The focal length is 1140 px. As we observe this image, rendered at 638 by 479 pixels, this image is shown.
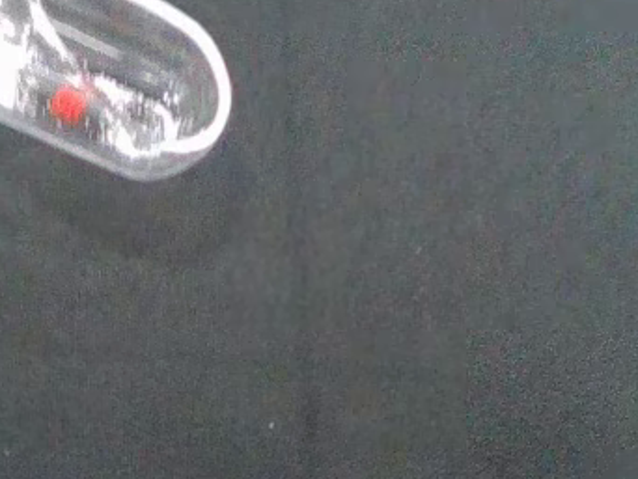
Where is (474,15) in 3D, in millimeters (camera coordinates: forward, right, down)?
(303, 40, -58)

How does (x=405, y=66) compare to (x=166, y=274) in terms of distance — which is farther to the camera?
(x=405, y=66)

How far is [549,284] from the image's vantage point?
269 millimetres

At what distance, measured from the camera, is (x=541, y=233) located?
27.5cm

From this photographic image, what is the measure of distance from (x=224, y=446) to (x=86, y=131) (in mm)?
75

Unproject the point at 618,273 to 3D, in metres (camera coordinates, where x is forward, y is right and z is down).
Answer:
(0.277, 0.071, 0.008)

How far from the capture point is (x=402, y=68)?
286mm

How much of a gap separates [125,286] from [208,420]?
33 millimetres

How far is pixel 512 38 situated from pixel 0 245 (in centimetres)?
14.6

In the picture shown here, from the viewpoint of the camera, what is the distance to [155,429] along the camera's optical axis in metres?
0.220

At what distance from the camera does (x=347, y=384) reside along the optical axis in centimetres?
23.9

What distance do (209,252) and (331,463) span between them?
52 millimetres

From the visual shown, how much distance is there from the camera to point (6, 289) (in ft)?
0.734

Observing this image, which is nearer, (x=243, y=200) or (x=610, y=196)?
(x=243, y=200)

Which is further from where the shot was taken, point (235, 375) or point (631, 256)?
point (631, 256)

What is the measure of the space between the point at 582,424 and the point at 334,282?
0.063 meters

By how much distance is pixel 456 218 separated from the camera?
26.9 centimetres

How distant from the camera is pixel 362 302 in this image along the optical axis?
9.84 inches

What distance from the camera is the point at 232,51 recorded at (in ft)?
0.889

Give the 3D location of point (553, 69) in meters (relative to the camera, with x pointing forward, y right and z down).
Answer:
(0.302, 0.060, -0.043)
